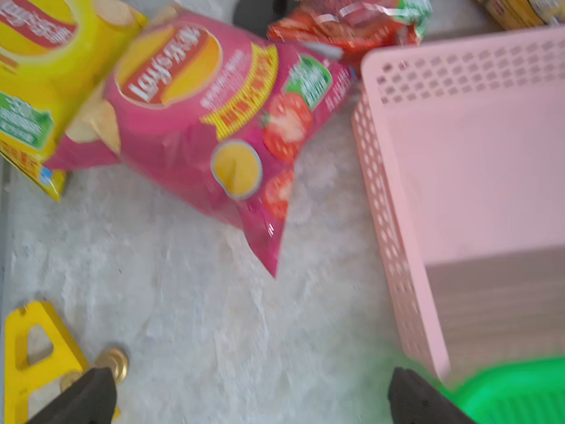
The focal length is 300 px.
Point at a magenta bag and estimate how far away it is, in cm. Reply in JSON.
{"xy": [208, 123], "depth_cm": 22.0}
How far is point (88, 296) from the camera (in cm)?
29.1
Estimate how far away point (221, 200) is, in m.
0.233
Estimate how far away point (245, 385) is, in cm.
26.8
